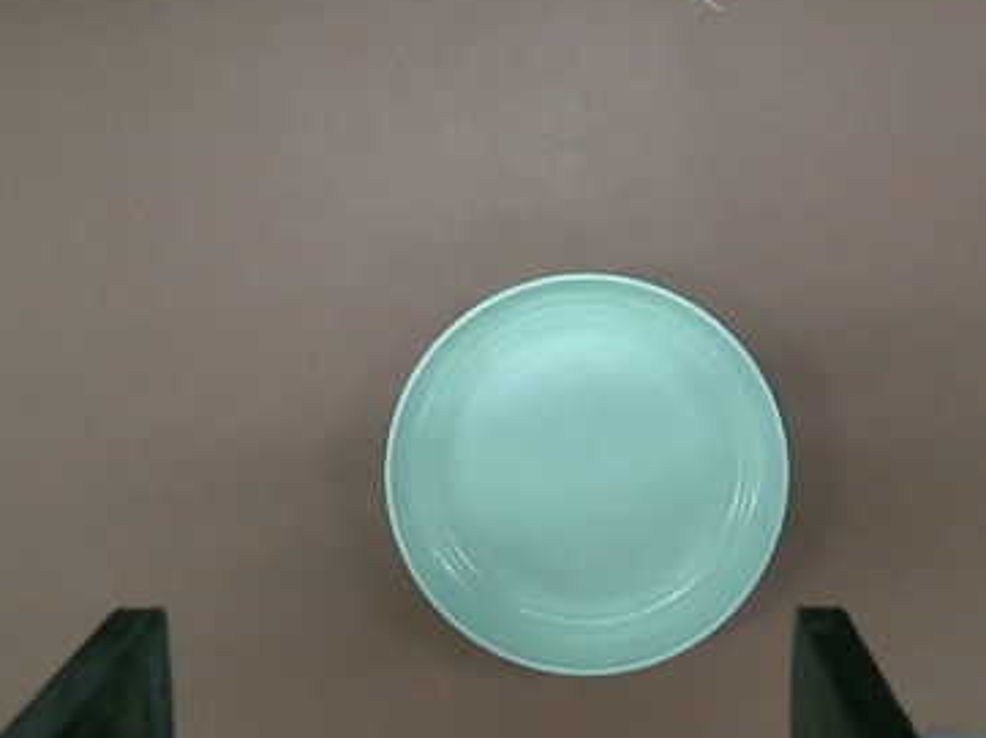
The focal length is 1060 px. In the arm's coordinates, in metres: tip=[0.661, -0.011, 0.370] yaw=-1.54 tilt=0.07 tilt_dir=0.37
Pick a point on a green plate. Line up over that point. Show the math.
Green plate: pixel (586, 464)
Where the gripper would land: (548, 335)
Offset right in the image ≈ 0.018 m
Offset up in the image ≈ -0.067 m
Image right, in the arm's axes = (cos(yaw), sin(yaw)) = (cos(-1.54), sin(-1.54)) = (0.031, -1.000)
Image up, in the arm's axes = (-sin(yaw), cos(yaw)) = (1.000, 0.031)
Move = offset right × image right + offset up × image up = 0.018 × (0.031, -1.000) + (-0.067) × (1.000, 0.031) = (-0.066, -0.020) m
New position = tip + move = (0.661, -0.011) + (-0.066, -0.020) = (0.595, -0.031) m
Length of the move = √((-0.066)² + (-0.020)²) = 0.069 m
Lined up already (within 0.02 m)? 0.069 ≥ 0.02, so no
